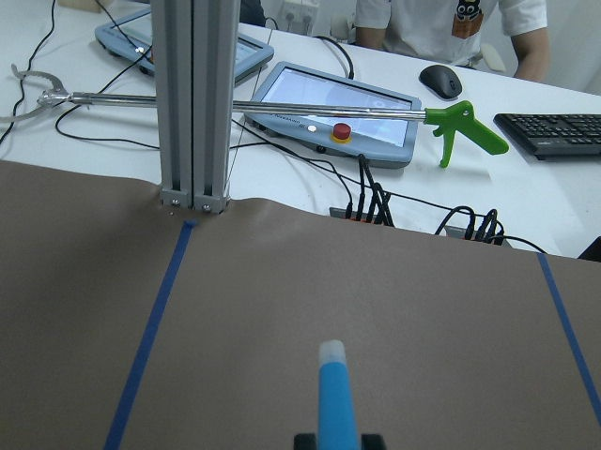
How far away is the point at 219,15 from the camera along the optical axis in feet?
1.062

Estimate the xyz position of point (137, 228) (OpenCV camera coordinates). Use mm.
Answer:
(-163, 5, 434)

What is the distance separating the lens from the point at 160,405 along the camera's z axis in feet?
1.069

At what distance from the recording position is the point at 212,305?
1.284 feet

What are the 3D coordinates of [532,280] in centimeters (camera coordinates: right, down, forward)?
(25.7, 6.3, 47.9)

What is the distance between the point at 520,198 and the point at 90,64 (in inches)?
32.29

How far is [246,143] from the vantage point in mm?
728

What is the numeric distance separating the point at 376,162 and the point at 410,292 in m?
0.330

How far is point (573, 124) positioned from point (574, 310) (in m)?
0.603

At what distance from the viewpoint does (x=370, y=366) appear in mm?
377

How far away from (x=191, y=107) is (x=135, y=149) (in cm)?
34.3

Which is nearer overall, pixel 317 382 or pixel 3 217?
pixel 317 382

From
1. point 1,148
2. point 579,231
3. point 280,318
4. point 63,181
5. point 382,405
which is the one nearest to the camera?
point 382,405

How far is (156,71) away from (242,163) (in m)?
0.338

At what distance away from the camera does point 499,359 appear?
40.4 cm

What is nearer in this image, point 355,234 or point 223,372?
point 223,372

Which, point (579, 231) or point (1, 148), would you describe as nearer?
point (1, 148)

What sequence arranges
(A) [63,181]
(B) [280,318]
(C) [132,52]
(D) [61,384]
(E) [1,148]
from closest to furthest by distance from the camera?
(D) [61,384] → (B) [280,318] → (A) [63,181] → (E) [1,148] → (C) [132,52]

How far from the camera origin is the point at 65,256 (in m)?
0.399

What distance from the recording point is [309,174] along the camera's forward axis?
699mm

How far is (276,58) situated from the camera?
937mm

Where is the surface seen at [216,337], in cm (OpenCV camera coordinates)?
(-7.2, 9.7, 37.1)

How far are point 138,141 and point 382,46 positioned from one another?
32.28 inches
